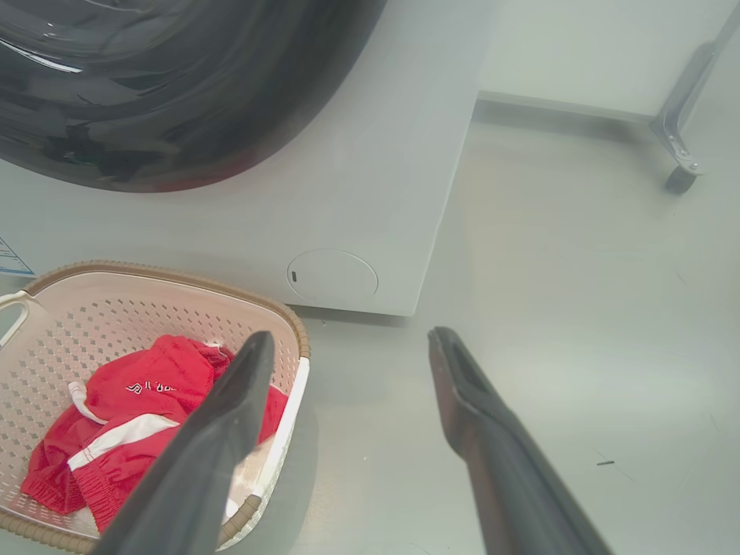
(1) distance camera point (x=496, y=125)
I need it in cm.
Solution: approximately 81.0 cm
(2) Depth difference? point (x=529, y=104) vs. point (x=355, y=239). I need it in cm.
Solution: approximately 46.7 cm
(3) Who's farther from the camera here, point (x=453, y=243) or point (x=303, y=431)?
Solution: point (x=453, y=243)
